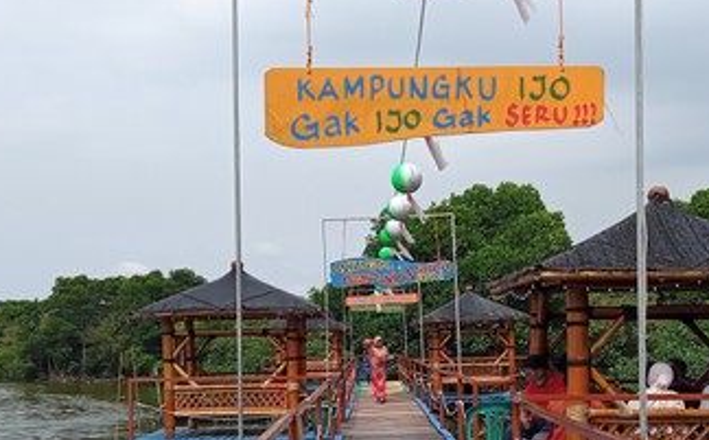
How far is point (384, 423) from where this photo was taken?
58.3 ft

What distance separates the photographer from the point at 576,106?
6967 mm

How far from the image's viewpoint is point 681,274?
8.33 meters

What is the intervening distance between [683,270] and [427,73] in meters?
3.18

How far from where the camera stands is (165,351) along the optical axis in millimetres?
15509

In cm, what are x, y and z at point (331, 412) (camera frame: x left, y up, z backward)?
(36, -308, -1514)

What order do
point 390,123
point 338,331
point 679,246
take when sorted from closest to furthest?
point 390,123 → point 679,246 → point 338,331

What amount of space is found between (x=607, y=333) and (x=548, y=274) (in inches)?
34.0

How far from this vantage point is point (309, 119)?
22.5 feet

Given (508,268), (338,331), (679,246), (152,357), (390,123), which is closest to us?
(390,123)

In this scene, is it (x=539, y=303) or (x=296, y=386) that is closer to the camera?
(x=539, y=303)

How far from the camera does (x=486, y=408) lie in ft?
29.8

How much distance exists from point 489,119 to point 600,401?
10.9 ft

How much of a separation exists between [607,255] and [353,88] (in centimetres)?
310

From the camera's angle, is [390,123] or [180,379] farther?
[180,379]

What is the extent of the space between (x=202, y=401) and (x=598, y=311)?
7.05m

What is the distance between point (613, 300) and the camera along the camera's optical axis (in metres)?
32.4

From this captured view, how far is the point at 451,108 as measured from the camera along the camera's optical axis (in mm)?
6823

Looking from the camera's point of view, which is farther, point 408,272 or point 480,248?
point 480,248

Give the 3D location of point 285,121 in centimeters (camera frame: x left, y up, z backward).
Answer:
(48, 69, -686)

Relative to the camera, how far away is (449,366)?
77.8 ft

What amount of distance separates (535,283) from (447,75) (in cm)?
281

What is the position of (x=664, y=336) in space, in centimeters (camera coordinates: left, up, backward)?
(-909, -340, -2757)
